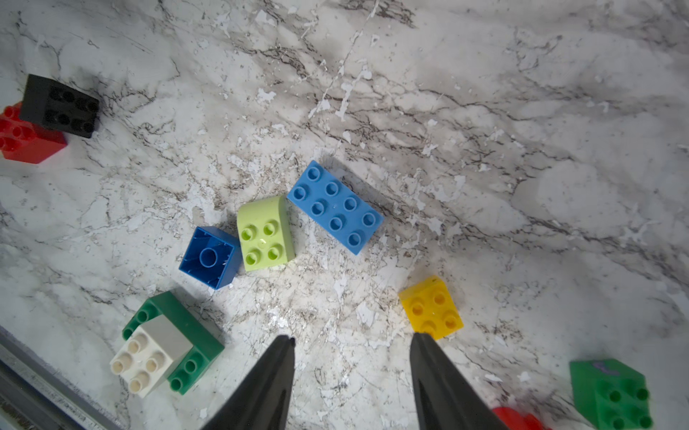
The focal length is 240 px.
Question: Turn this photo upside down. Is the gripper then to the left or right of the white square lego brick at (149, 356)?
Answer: Left

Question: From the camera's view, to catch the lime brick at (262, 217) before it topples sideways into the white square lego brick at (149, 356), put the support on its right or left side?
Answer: Left

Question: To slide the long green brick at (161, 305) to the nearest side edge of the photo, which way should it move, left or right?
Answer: Left

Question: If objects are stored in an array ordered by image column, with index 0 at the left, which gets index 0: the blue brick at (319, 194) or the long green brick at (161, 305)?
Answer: The long green brick

